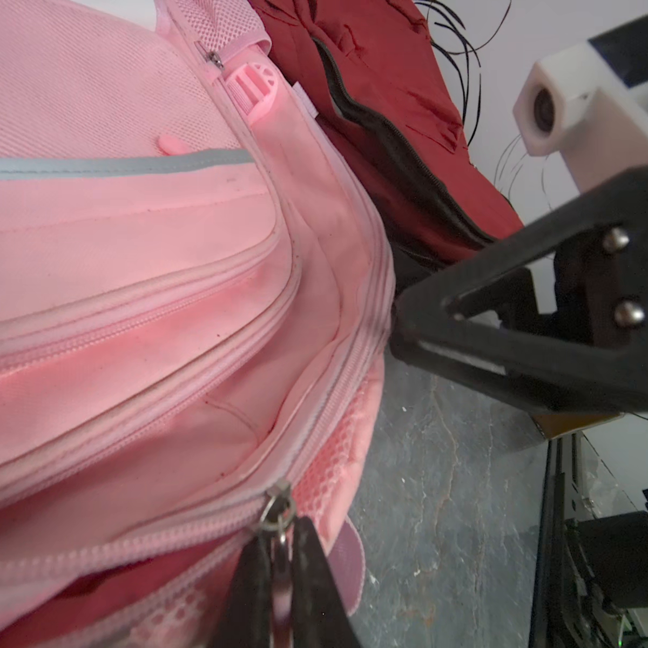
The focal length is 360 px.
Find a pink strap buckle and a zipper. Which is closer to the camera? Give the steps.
Pink strap buckle: pixel (252, 84), depth ≈ 21.6 cm
Zipper: pixel (443, 208), depth ≈ 24.7 cm
Comparison: 21.6 < 24.7
Closer: pink strap buckle
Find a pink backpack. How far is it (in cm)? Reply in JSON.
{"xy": [79, 279], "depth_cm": 10.1}
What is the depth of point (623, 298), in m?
0.106
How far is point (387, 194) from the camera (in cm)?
26.4
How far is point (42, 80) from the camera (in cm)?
12.7
